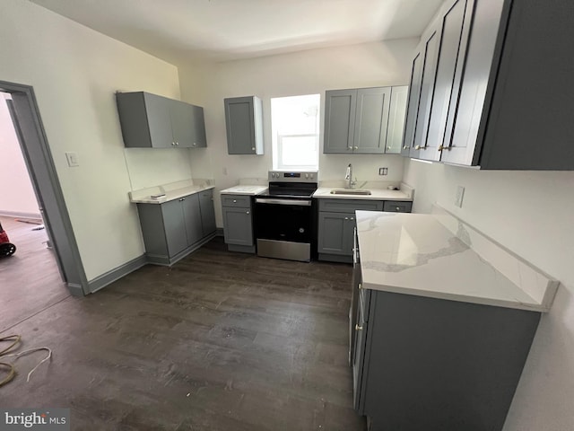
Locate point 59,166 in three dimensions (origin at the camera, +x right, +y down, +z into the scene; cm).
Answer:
(-216, -46, 222)

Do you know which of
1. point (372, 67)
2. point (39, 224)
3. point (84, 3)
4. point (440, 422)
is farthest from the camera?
point (39, 224)

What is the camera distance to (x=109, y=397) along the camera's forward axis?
4.76 ft

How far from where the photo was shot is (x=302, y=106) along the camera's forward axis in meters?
3.42

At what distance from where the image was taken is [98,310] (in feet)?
7.39

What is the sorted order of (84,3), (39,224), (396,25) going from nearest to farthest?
(84,3) < (396,25) < (39,224)

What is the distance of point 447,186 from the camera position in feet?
5.94

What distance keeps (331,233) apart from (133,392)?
2.33 m

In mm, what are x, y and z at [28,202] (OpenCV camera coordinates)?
(-5503, -277, 4984)

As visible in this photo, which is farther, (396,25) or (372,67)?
(372,67)

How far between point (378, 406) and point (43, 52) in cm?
364

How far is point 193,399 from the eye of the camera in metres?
1.44

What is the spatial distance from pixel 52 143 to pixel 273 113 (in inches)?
98.9

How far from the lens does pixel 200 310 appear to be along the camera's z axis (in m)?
2.24

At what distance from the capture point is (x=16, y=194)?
16.5 feet

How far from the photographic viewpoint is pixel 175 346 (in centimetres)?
183

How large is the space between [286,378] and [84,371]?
4.61ft

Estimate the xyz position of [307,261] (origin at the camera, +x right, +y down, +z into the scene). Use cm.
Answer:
(27, 62, 315)

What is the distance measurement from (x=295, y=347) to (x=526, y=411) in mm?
1258

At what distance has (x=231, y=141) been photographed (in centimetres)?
341

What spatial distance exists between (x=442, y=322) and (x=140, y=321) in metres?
2.32

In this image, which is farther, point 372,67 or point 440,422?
point 372,67

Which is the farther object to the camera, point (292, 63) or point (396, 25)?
point (292, 63)
